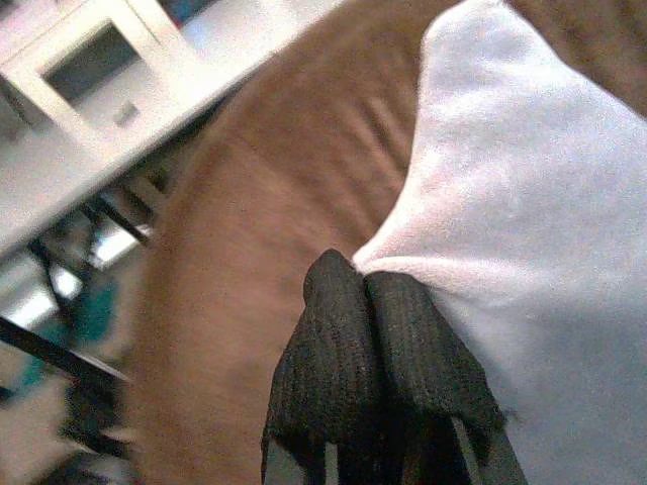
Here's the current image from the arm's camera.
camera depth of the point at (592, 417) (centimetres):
8.5
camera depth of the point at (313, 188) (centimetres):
44.3
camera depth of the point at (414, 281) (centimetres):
7.7
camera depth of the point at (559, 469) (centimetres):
8.4
